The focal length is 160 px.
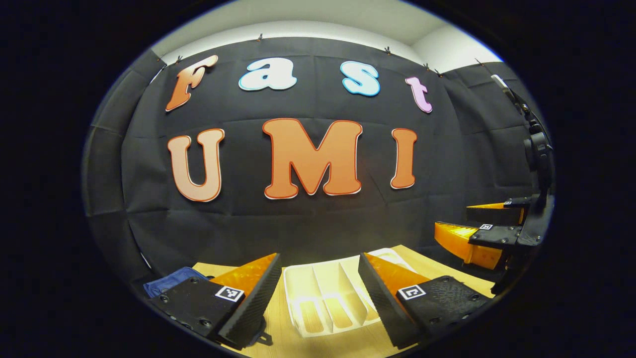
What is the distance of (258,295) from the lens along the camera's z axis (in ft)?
0.226

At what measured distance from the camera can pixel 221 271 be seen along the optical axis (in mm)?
575

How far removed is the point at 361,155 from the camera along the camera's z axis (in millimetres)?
635

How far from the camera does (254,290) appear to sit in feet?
0.227

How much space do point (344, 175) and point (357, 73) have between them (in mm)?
560

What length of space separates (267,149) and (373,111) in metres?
0.497

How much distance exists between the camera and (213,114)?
0.484 metres

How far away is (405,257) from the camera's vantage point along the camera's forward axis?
1.975 ft

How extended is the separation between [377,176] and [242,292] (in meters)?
0.691

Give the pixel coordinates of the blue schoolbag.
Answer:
(171, 280)

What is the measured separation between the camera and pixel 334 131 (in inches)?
23.10

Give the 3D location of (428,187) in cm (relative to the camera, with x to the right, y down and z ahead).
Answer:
(65.7, 3.7, 77.3)

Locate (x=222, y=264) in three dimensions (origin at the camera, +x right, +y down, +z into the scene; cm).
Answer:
(-48.2, 48.3, 60.5)

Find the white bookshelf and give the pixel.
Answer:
[325, 298]

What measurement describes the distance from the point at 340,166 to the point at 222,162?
45.9 cm

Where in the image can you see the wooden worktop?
(347, 343)

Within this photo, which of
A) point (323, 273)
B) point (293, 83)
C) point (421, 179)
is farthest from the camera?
point (421, 179)

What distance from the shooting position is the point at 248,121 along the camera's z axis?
51.5 centimetres

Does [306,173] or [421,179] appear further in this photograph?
[421,179]
